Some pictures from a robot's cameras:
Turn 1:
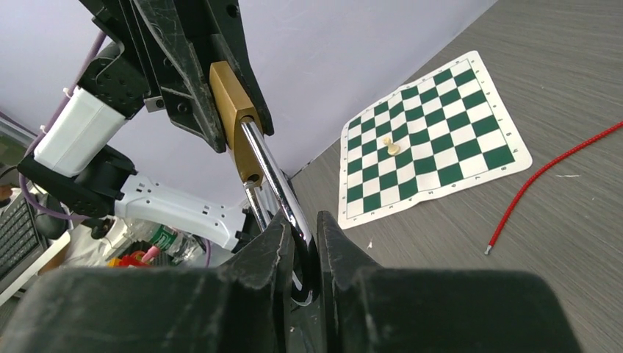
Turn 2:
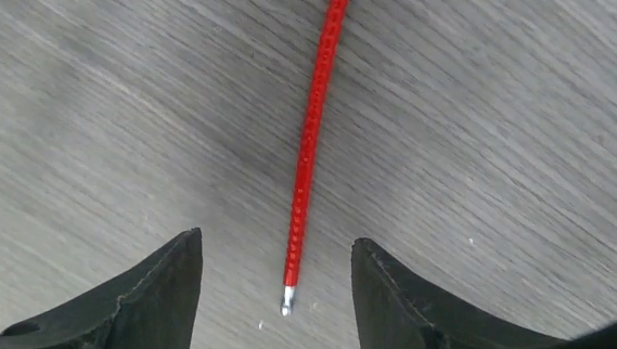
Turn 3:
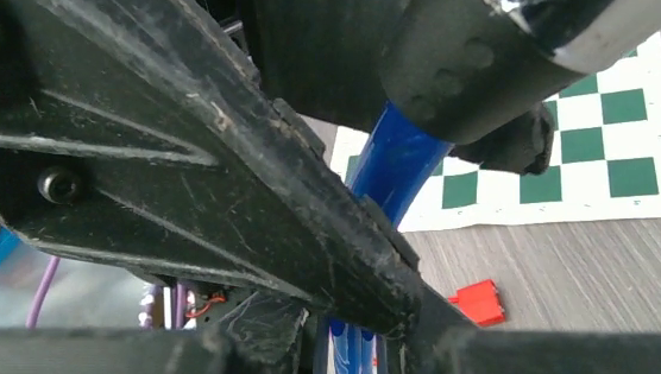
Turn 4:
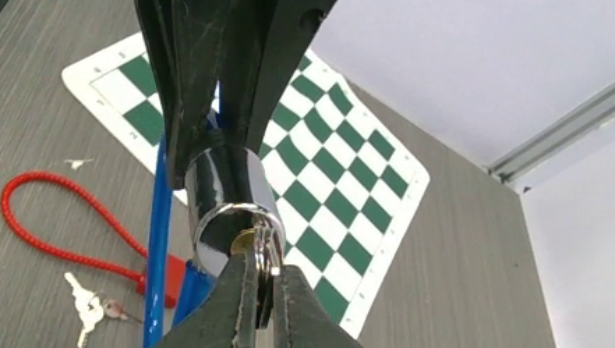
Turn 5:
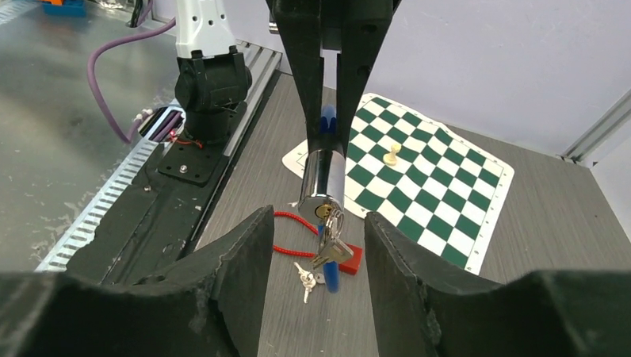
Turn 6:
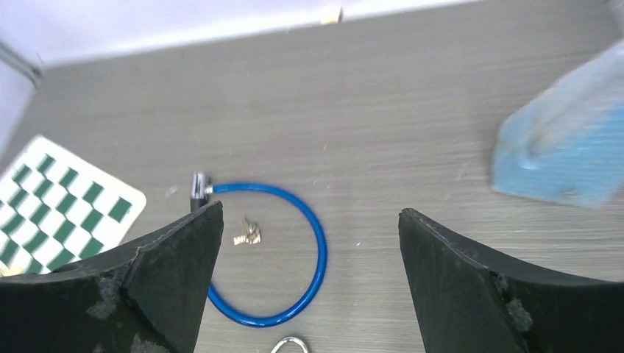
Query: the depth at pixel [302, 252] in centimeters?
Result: 42.3 centimetres
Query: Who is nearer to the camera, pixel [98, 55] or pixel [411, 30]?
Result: pixel [411, 30]
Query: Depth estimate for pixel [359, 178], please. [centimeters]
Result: 44.9 centimetres
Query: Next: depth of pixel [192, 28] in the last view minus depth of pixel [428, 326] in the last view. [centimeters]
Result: 53.4 centimetres
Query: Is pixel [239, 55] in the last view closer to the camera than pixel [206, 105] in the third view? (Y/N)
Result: N
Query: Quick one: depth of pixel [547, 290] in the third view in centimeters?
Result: 40.2 centimetres
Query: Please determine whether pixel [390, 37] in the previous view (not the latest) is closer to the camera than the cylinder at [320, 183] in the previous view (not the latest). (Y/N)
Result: N
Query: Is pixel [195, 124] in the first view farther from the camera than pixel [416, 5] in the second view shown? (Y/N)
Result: Y
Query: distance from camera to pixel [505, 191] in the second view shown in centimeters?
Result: 16.3 centimetres
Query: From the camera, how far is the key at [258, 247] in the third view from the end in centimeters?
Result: 14.7 centimetres
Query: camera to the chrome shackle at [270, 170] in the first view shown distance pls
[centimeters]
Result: 13.6 centimetres
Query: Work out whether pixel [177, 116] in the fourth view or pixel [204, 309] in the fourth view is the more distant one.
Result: pixel [177, 116] in the fourth view
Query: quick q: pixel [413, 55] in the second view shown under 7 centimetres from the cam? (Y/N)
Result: N
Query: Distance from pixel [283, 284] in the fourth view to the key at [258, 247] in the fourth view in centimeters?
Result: 2.9 centimetres
